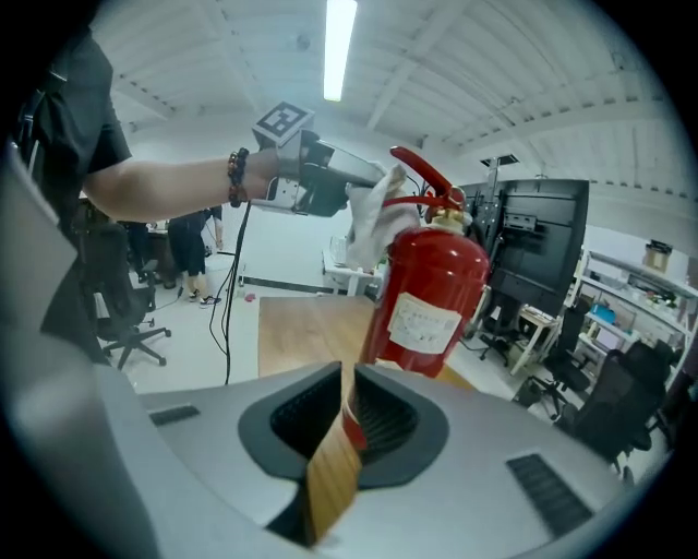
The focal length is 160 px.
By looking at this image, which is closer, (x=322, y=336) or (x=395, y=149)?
(x=395, y=149)

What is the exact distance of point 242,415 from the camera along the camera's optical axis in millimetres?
43

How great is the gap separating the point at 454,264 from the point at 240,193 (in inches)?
10.68

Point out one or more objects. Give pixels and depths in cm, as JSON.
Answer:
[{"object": "cloth", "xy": [374, 219], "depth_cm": 17.8}, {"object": "extinguisher", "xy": [432, 295], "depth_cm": 15.3}]

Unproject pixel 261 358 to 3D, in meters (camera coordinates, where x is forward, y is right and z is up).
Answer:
(0.404, -0.242, -0.228)

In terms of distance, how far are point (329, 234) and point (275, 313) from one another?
6.328ft

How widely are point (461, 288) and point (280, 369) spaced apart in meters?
0.446

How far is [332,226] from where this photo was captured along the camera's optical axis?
92.66 inches

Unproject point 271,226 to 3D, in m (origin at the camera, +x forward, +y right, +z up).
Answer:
(2.217, -1.112, 0.739)

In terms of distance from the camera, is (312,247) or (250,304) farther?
(312,247)

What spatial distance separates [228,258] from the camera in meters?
2.013

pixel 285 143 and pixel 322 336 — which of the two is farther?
pixel 322 336

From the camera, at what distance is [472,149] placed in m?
1.700

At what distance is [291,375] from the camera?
8.0cm

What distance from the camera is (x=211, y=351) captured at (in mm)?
1108

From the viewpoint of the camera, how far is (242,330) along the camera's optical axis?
147.3 centimetres

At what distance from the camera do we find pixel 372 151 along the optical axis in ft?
6.825

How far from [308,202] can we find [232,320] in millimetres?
1891
